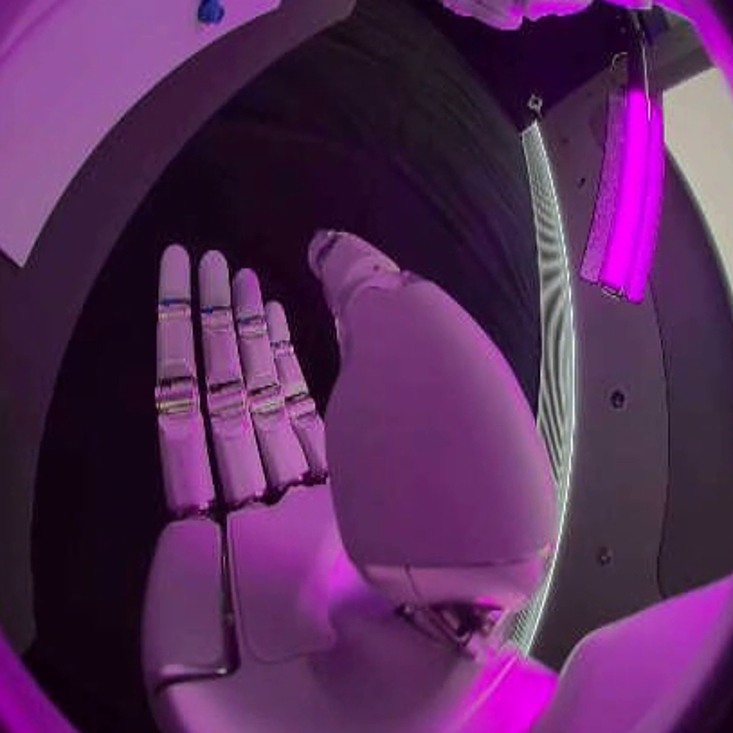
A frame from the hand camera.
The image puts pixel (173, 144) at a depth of 19.0 cm.
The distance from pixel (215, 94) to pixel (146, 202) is 15.3 cm.
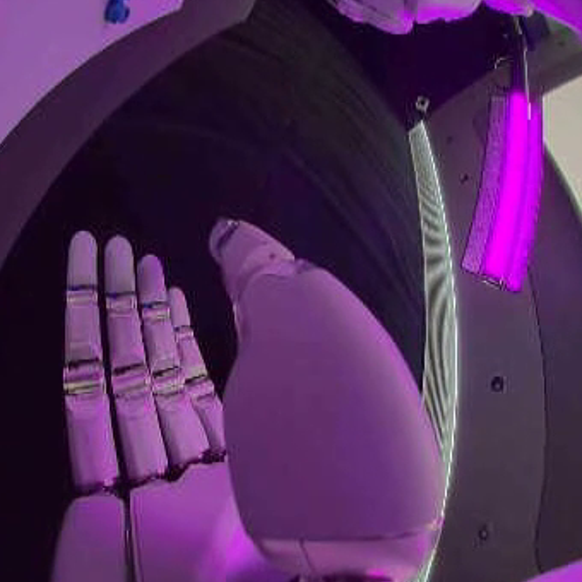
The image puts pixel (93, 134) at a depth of 23.0 cm.
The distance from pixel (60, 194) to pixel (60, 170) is 2.8 cm.
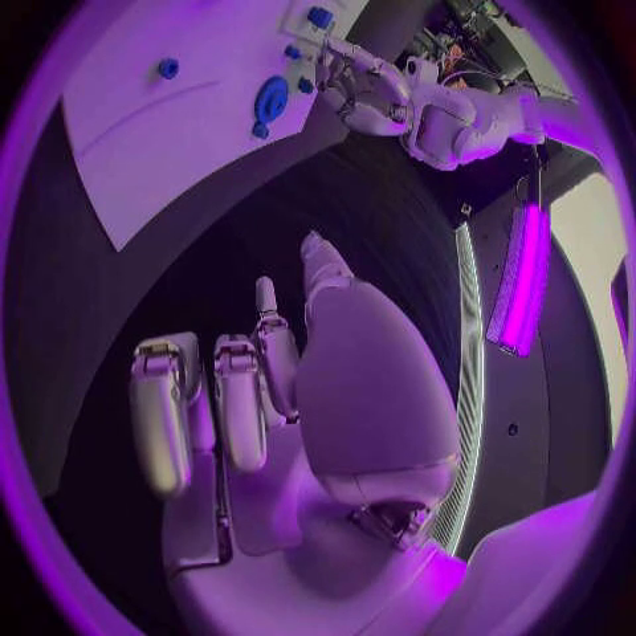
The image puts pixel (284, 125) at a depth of 25.9 cm.
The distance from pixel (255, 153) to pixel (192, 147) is 14.8 cm.
